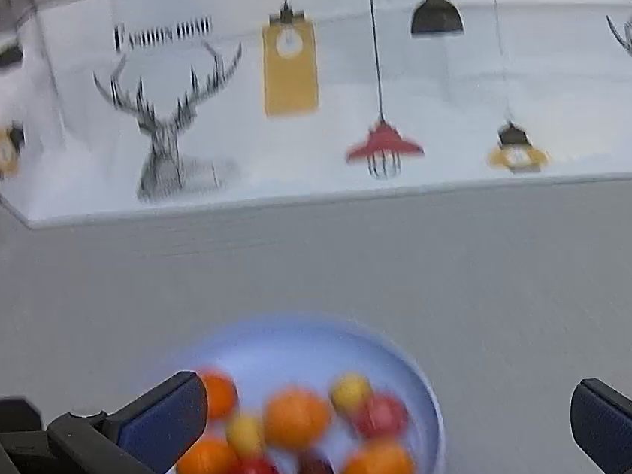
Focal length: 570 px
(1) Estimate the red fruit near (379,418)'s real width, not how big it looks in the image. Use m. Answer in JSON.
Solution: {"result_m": 0.030}
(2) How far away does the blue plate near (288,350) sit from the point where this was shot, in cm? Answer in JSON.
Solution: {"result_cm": 37.8}
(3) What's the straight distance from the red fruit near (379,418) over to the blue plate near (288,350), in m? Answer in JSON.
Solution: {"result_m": 0.095}
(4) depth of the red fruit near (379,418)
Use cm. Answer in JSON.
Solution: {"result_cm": 31.3}
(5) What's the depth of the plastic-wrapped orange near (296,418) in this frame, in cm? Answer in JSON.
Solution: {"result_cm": 30.7}
